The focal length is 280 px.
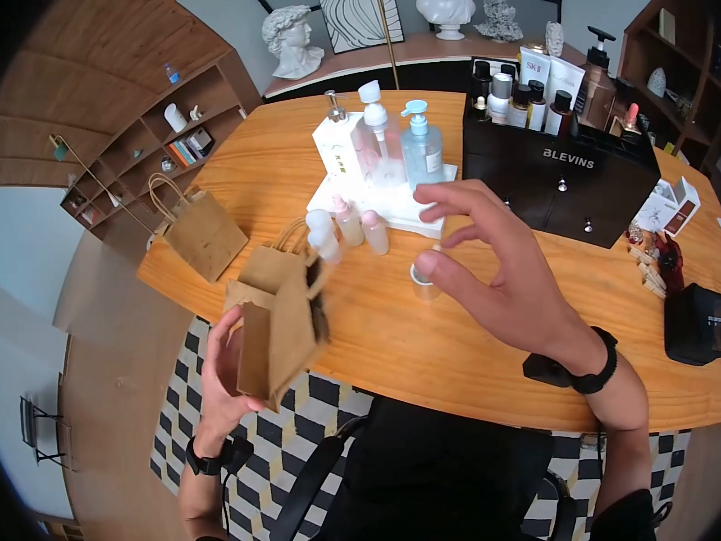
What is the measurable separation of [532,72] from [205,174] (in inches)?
35.18

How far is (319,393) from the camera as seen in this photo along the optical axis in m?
1.080

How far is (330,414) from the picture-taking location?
102.5 centimetres

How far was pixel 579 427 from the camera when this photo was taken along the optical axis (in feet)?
0.786

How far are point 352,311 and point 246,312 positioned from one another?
0.167 meters

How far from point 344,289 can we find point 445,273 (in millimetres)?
276

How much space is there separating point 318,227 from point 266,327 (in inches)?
6.97

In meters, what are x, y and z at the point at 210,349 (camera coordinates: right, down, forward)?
(-0.164, 0.085, 0.260)

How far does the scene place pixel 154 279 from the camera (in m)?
0.562

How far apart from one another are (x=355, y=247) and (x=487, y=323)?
1.062ft

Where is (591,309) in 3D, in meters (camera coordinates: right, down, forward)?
(0.347, 0.060, 0.305)

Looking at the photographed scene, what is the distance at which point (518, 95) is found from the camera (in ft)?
0.810

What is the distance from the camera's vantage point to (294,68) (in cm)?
159.1

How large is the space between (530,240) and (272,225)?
1.548 feet

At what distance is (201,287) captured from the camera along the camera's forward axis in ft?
1.685

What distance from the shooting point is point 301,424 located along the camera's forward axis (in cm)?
104.5

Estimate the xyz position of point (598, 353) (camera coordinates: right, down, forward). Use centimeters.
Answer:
(19.9, 7.1, 15.9)

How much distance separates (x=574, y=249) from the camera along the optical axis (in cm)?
36.6
